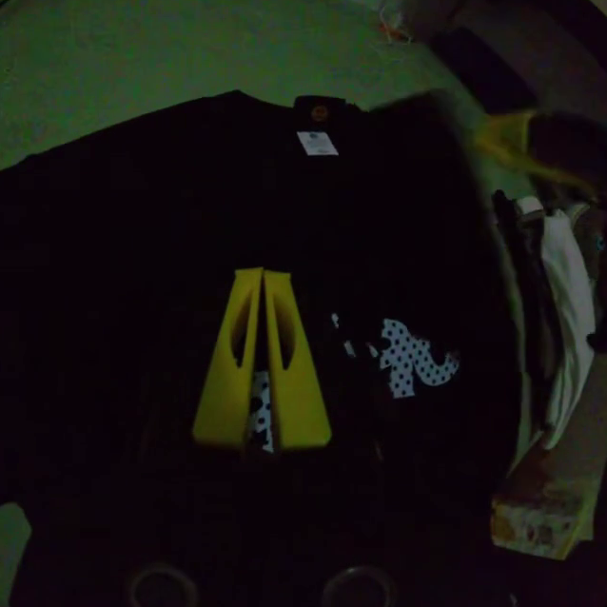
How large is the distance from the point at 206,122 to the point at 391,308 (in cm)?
23.2

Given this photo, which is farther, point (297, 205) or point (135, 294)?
point (297, 205)

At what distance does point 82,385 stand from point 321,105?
297 mm

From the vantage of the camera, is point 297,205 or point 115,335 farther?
point 297,205

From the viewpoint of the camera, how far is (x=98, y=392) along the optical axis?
0.424ft

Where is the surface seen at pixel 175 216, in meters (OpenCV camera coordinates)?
(-0.088, -0.061, 0.165)

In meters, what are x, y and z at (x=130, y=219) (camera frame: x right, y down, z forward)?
(-0.117, -0.057, 0.151)

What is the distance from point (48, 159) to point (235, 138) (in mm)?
161

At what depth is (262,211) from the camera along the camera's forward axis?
7.62 inches

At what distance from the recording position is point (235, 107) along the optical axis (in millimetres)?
202

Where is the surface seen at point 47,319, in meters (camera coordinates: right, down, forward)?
(-0.163, 0.013, 0.119)

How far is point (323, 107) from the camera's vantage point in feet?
0.690

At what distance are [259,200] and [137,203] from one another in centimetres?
9.2

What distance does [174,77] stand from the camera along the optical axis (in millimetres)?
196

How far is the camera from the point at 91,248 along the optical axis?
0.452 ft

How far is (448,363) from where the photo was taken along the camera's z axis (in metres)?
0.257

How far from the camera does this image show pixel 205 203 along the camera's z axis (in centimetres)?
17.5

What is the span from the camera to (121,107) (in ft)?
0.541

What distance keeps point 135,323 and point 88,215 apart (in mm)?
85

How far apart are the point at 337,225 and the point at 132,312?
17.2cm

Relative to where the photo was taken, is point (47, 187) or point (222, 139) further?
point (222, 139)
